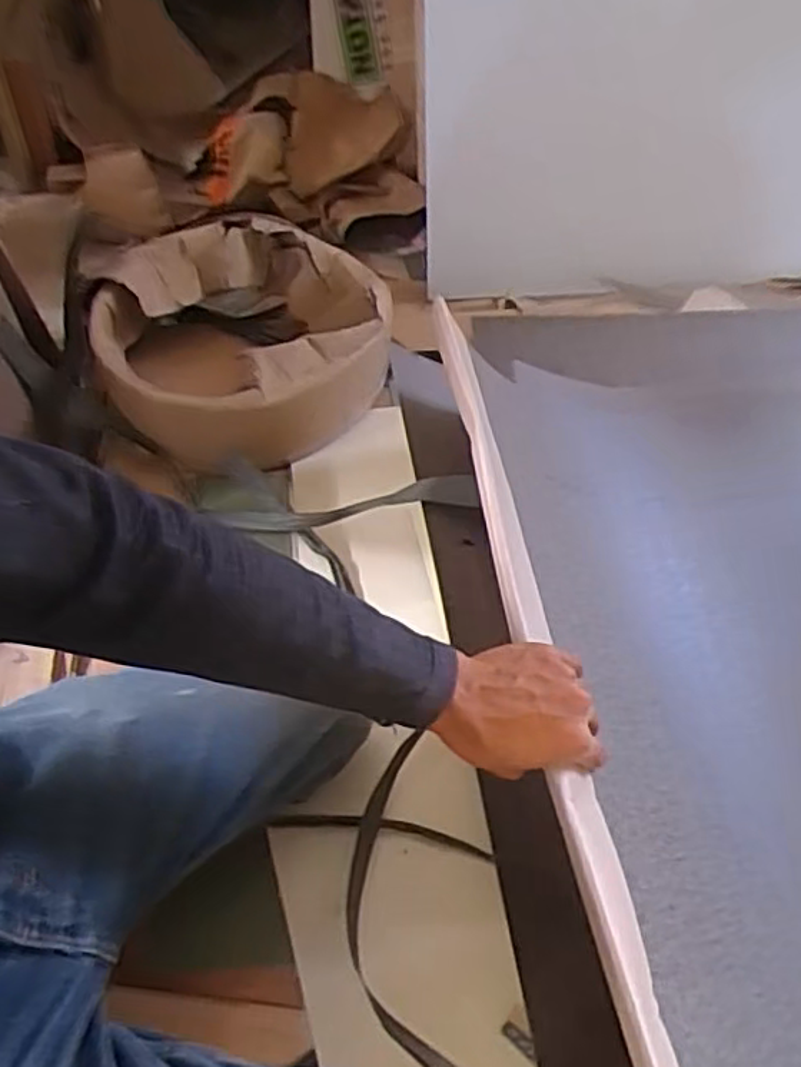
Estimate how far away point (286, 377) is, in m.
0.950
